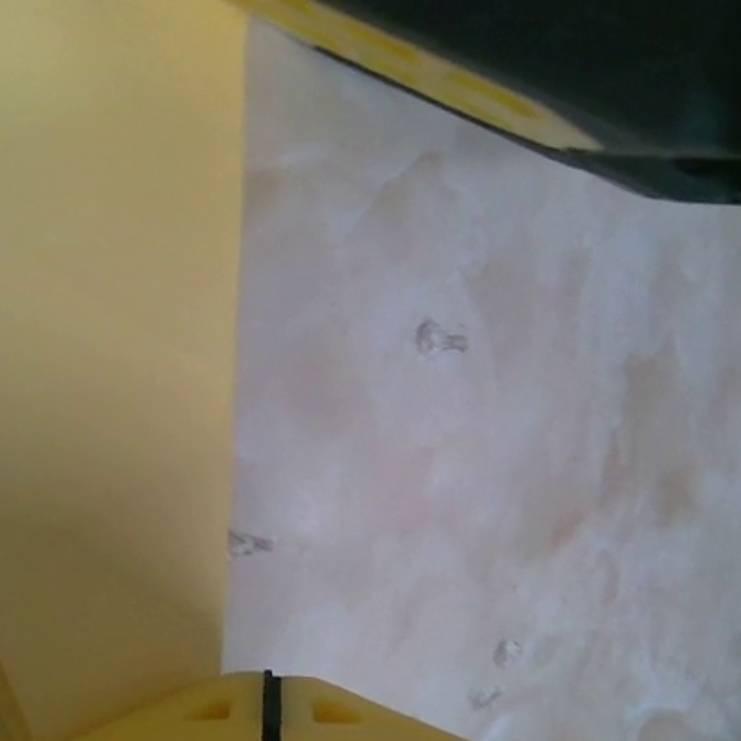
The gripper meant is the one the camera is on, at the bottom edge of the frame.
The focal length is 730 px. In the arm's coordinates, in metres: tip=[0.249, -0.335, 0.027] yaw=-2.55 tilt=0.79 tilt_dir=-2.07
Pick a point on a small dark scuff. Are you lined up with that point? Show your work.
Small dark scuff: at (239, 543)
Going straight down, the gripper lands at: (213, 678)
Gap right in the image ≈ 0.005 m
Gap up in the image ≈ 0.020 m
Image right, in the arm's axes = (cos(yaw), sin(yaw)) = (cos(-2.55), sin(-2.55)) = (-0.830, -0.558)
Image up, in the arm's axes = (-sin(yaw), cos(yaw)) = (0.558, -0.830)
Move = gap right × image right + gap up × image up = 0.005 × (-0.830, -0.558) + 0.020 × (0.558, -0.830) = (0.007, -0.019) m
Goal = tip + move = (0.249, -0.335) + (0.007, -0.019) = (0.256, -0.354) m
Distance to move = √(0.007² + (-0.019)²) = 0.02025 m
Lined up (within 0.02 m)? 0.02025 ≥ 0.02, so no
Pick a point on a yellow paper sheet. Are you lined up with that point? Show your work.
Yellow paper sheet: at (15, 170)
Going straight down, the gripper lands at: (213, 678)
Gap right in the image ≈ -0.031 m
Gap up in the image ≈ 0.063 m
Image right, in the arm's axes = (cos(yaw), sin(yaw)) = (cos(-2.55), sin(-2.55)) = (-0.830, -0.558)
Image up, in the arm's axes = (-sin(yaw), cos(yaw)) = (0.558, -0.830)
Move = gap right × image right + gap up × image up = -0.031 × (-0.830, -0.558) + 0.063 × (0.558, -0.830) = (0.061, -0.035) m
Goal = tip + move = (0.249, -0.335) + (0.061, -0.035) = (0.310, -0.370) m
Distance to move = √(0.061² + (-0.035)²) = 0.070 m
Lined up (within 0.02 m)? 0.070 ≥ 0.02, so no
